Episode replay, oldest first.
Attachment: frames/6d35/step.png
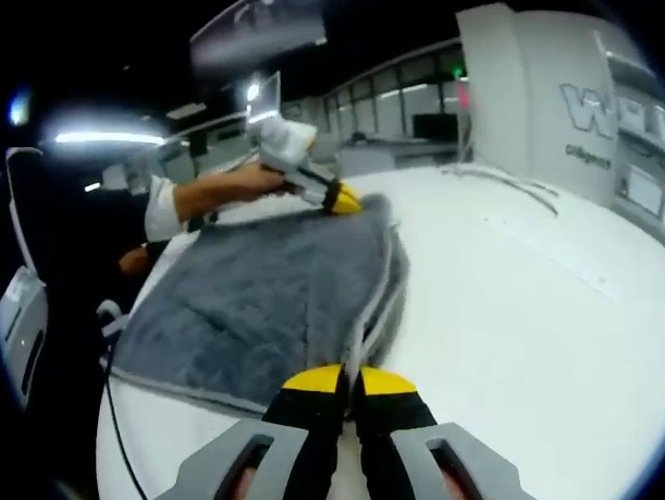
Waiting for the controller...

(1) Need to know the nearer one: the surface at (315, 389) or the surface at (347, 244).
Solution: The surface at (315, 389)
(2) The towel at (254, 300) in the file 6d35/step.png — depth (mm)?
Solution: Around 205 millimeters
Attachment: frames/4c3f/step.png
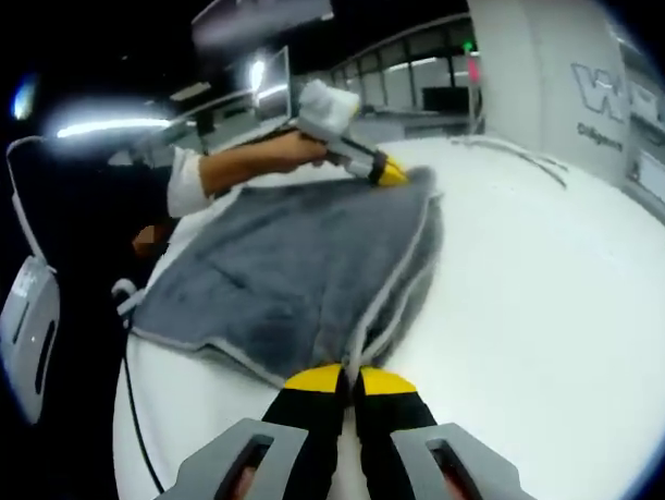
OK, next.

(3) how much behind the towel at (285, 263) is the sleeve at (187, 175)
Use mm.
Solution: Around 91 millimeters
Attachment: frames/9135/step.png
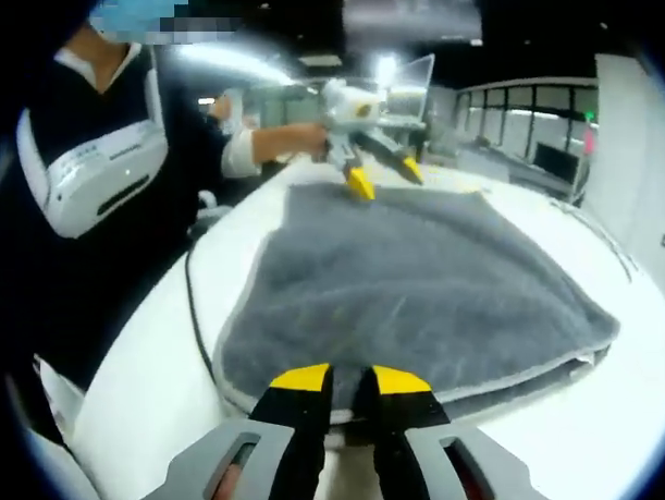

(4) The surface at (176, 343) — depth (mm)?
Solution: Around 126 millimeters
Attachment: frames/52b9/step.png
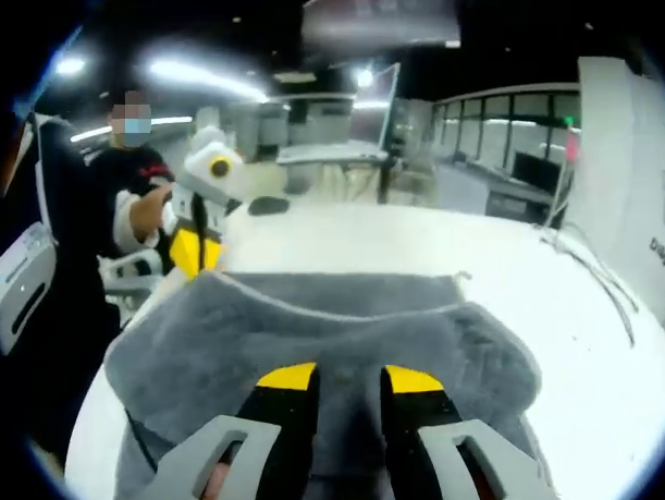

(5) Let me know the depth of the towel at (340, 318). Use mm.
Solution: Around 215 millimeters
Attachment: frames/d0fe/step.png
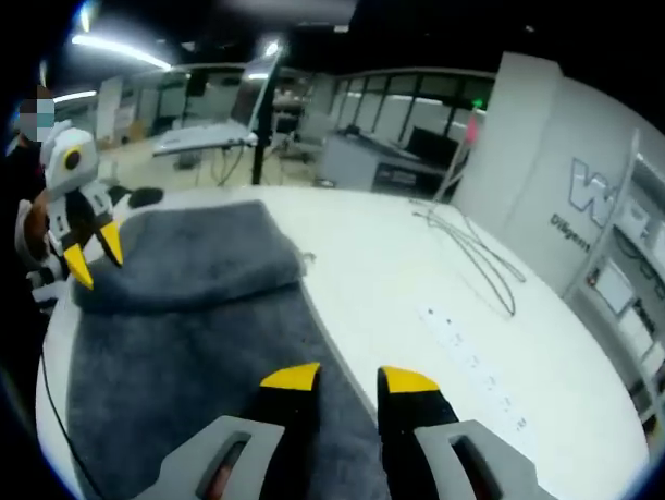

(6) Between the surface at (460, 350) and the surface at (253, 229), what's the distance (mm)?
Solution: Around 384 millimeters
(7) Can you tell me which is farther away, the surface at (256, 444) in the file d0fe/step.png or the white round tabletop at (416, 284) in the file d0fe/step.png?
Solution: The white round tabletop at (416, 284) in the file d0fe/step.png
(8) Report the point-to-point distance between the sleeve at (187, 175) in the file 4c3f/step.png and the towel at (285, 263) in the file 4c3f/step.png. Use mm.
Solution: Around 250 millimeters
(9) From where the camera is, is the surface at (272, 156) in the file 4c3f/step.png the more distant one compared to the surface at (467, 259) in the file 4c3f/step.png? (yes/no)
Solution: Yes
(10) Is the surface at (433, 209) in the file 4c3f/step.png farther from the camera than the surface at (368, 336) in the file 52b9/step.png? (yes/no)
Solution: Yes
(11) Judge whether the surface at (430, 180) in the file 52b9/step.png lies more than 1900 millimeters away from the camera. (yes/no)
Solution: Yes
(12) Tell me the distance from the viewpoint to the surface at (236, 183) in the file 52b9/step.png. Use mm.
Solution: Around 274 millimeters
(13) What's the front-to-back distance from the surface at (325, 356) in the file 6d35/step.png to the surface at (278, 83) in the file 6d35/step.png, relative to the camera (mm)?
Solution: Around 380 millimeters
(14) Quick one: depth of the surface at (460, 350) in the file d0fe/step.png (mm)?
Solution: Around 260 millimeters
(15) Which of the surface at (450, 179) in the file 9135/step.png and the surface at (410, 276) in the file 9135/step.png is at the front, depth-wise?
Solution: The surface at (410, 276) in the file 9135/step.png
